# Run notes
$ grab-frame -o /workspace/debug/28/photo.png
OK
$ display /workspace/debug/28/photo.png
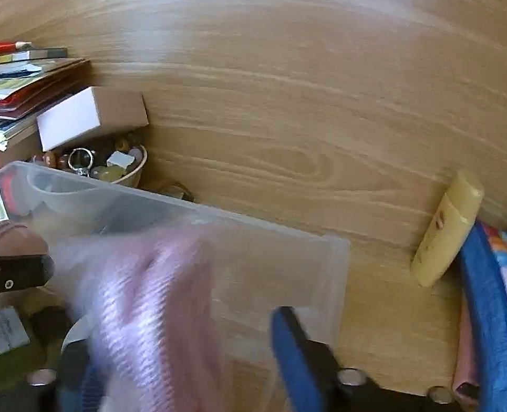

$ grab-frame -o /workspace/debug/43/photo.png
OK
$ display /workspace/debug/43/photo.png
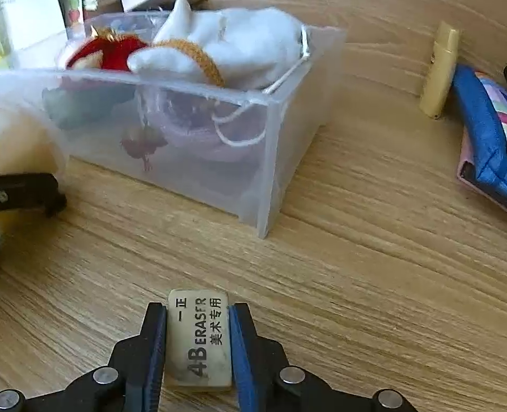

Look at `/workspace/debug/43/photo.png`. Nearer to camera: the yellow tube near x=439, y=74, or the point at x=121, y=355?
The point at x=121, y=355 sits closer.
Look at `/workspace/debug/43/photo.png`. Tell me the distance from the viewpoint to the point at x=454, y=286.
The depth is 0.158 metres.
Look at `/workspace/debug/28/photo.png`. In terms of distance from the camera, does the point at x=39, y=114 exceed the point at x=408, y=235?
No
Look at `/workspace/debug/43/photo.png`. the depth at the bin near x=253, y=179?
Close to 0.152 metres.
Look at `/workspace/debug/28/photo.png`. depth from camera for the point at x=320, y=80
That's 0.241 metres.
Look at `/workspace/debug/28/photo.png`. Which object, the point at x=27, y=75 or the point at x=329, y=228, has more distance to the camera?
The point at x=329, y=228, I'd say.
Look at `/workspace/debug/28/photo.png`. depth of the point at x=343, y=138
Close to 0.262 metres.
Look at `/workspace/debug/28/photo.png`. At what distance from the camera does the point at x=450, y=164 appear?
Estimated at 0.246 metres.
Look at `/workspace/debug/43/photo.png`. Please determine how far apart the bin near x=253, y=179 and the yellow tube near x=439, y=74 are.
approx 0.253 metres
